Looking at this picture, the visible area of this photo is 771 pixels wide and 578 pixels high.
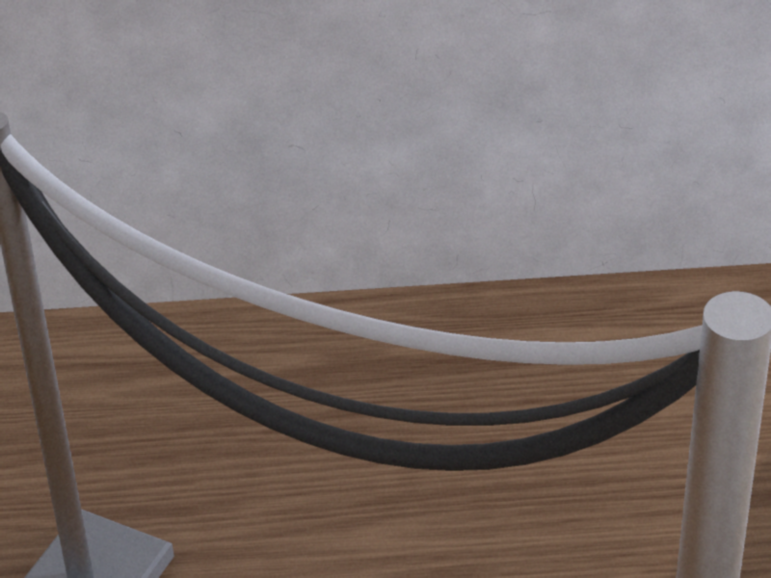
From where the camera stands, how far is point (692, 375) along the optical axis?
0.832 m

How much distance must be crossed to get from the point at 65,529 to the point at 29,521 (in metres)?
0.097

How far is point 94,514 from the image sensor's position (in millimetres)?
1189

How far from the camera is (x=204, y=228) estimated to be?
4.984 feet

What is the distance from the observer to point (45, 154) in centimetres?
146.4

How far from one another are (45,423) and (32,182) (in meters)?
0.161

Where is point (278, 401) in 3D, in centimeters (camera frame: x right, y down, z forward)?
(-6.4, 6.7, 126.9)

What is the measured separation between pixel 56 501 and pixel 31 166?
228 millimetres

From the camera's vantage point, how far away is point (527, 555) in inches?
46.37

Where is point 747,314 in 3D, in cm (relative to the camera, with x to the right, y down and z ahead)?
(13.7, 1.0, 80.9)

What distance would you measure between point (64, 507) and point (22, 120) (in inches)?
16.39

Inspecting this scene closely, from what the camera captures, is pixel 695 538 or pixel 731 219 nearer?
pixel 695 538

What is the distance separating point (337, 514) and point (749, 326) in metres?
0.446

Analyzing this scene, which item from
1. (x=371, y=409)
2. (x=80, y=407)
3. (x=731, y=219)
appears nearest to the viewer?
(x=371, y=409)

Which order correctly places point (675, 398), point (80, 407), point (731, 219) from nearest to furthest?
point (675, 398) → point (80, 407) → point (731, 219)

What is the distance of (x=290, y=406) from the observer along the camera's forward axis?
1266 mm

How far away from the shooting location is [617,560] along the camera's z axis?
1174mm

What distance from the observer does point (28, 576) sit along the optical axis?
3.795 feet

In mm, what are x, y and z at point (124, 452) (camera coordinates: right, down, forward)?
(-151, 95, 1242)

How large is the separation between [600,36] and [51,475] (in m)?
0.532

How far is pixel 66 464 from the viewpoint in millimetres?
1084

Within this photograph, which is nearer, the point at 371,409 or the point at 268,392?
the point at 371,409

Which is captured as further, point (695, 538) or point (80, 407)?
point (80, 407)
